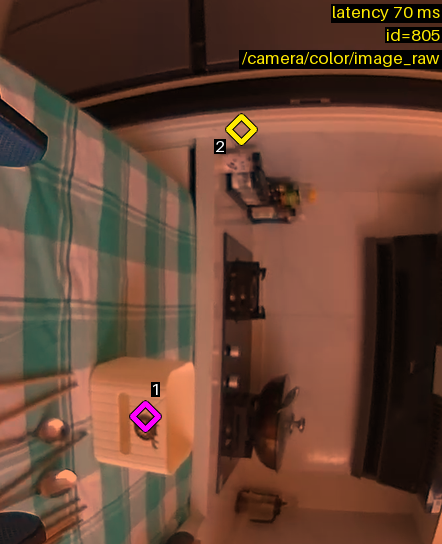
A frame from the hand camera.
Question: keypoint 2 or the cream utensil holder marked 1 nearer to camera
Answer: the cream utensil holder marked 1

